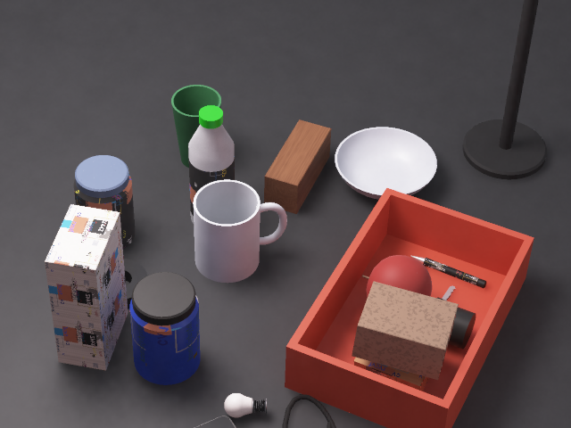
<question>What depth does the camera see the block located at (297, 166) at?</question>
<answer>1.88 m</answer>
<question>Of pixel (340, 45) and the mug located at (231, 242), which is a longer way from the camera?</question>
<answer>pixel (340, 45)</answer>
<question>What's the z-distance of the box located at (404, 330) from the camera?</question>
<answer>1.61 m</answer>
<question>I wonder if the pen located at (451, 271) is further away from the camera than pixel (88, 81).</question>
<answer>nope</answer>
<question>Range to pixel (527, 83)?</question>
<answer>2.10 m</answer>
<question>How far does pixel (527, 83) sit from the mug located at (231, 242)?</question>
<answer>0.60 m</answer>
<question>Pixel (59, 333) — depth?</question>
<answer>1.66 m</answer>
